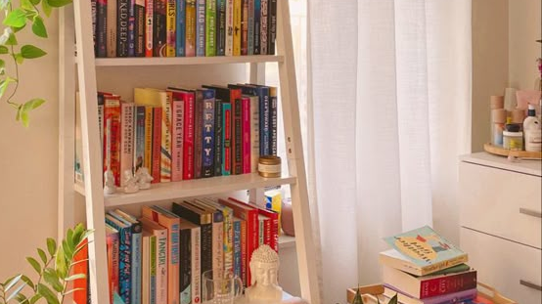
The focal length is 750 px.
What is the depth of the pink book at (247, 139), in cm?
201.2
